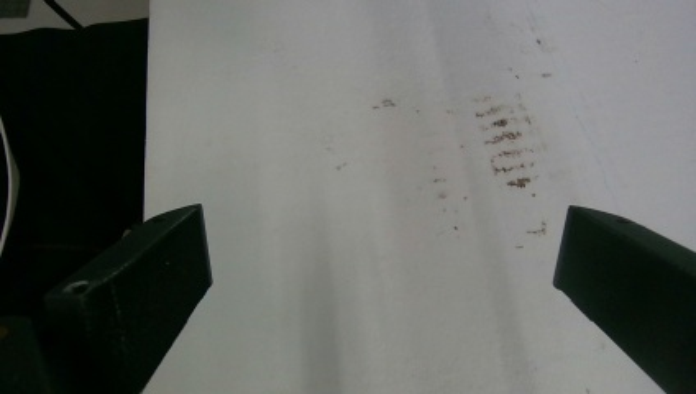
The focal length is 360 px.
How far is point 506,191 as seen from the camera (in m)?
0.235

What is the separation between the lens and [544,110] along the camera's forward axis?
258 mm

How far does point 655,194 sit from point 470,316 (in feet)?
0.523

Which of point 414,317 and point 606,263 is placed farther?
point 414,317

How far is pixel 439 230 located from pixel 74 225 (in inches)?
12.46

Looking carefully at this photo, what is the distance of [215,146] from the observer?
0.231 metres

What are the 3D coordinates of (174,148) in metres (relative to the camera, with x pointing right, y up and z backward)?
(-0.111, 0.031, -0.229)

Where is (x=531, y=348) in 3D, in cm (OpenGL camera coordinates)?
(10.5, -8.7, -20.3)

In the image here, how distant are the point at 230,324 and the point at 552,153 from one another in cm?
23.5

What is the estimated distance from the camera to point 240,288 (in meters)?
0.204

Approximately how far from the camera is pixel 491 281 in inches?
8.44

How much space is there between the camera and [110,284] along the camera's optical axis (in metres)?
0.059

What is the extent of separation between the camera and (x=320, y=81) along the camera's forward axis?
253 mm

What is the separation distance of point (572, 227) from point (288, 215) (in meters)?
0.160

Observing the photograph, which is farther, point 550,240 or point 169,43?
point 169,43

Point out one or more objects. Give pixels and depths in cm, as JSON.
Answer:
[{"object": "white sheet", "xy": [329, 247], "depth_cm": 21.5}]

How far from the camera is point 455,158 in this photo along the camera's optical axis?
24.0 centimetres

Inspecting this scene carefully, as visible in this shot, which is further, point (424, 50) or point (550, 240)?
point (424, 50)
